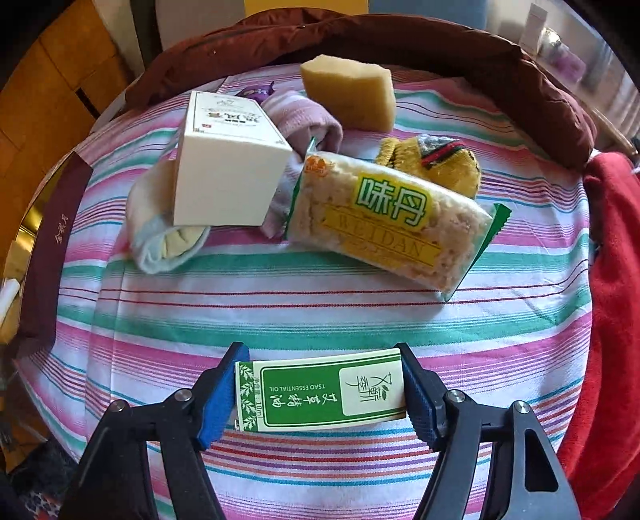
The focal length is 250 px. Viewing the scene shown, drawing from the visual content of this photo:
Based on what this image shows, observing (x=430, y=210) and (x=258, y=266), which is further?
(x=258, y=266)

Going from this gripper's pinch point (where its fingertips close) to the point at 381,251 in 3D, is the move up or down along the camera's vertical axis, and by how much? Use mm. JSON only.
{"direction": "up", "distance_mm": 51}

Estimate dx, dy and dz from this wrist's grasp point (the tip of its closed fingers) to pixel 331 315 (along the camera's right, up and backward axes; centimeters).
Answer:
(0.5, 1.8, -0.1)

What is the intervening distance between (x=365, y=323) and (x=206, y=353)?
92mm

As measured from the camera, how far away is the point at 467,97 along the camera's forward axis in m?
0.187

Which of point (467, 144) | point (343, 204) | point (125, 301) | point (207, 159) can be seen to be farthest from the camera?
point (467, 144)

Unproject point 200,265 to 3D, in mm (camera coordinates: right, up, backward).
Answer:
(-76, 10, -145)

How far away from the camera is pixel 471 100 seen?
0.611 feet

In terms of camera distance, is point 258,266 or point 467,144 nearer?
point 258,266

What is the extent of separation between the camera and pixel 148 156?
0.205 metres

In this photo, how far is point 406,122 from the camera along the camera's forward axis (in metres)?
0.176

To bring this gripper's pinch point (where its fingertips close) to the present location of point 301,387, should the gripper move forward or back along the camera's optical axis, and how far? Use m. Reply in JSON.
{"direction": "back", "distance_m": 0.038}

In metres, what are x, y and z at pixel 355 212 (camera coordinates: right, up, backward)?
(0.017, 0.032, -0.112)

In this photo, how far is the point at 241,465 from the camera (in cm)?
10.3

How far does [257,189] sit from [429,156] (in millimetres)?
92

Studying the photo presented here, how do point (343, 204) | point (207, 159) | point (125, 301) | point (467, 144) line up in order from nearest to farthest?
1. point (207, 159)
2. point (343, 204)
3. point (125, 301)
4. point (467, 144)

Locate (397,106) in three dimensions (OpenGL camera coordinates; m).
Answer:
(0.073, 0.164, -0.180)

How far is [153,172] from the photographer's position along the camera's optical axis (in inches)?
4.93

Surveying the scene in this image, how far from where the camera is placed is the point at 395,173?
0.102 metres

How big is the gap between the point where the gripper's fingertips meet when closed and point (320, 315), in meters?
0.018

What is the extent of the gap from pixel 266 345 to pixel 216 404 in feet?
0.174

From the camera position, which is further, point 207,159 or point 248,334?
point 248,334

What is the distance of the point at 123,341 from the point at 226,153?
0.146m

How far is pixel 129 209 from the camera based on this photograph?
0.116 metres

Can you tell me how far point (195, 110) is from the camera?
0.092m

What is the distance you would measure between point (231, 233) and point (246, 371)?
0.303 ft
